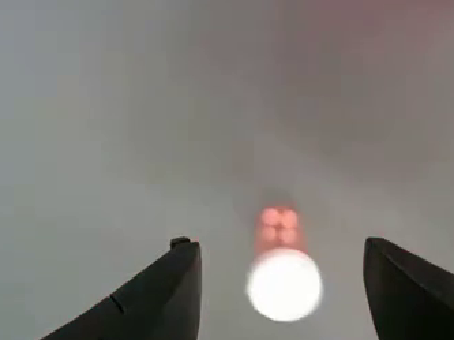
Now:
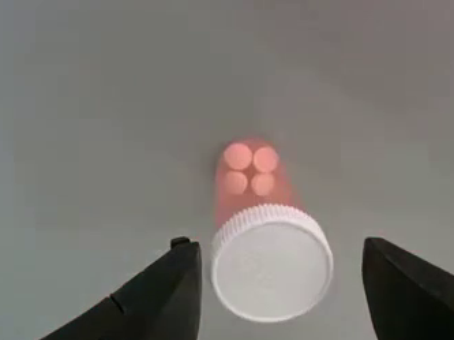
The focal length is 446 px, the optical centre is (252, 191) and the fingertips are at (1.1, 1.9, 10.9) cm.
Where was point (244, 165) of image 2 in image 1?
[275, 223]
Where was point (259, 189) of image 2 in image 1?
[285, 238]
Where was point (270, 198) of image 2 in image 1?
[291, 245]
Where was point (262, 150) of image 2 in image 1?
[287, 213]
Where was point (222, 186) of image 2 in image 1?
[259, 235]
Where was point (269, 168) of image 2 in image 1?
[291, 225]
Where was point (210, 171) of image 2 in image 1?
[250, 225]
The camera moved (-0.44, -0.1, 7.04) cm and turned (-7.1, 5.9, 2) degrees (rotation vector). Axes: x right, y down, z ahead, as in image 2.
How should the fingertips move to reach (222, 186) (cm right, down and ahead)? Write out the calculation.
Same point in image 1: (259, 235)
Lens distortion: small
With the camera's turn undone = (259, 235) rotated by (7.1, -5.9, -2) degrees = (214, 180)
Shift in x = 214 - 222 = -8 px, too small to triangulate
Depth by eye ~ 13.6 cm
Right of the camera = (x - centre x) * depth / focal length = (222 - 252) * 13.6 / 446 = -0.9 cm
Down from the camera = (y - centre y) * depth / focal length = (186 - 191) * 13.6 / 446 = -0.2 cm
From the fingertips = (right, down, depth) - fingertips = (-0.9, -0.2, 13.6) - (1.1, 1.9, 10.9) = (-2.0, -2.1, 2.7) cm
Would the fingertips close on that exact spot? no
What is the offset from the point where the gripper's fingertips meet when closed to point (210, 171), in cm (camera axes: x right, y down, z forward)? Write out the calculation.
Same point in image 1: (250, 225)
Lens distortion: small
With the camera's turn undone = (250, 225) rotated by (7.1, -5.9, -2) degrees = (204, 171)
Shift in x = 204 - 210 = -6 px, too small to triangulate
Depth by eye ~ 14.8 cm
Right of the camera = (x - centre x) * depth / focal length = (210 - 252) * 14.8 / 446 = -1.4 cm
Down from the camera = (y - centre y) * depth / focal length = (171 - 191) * 14.8 / 446 = -0.7 cm
From the fingertips = (right, down, depth) - fingertips = (-1.4, -0.7, 14.8) - (1.1, 1.9, 10.9) = (-2.5, -2.6, 3.9) cm
Would the fingertips close on that exact spot? no
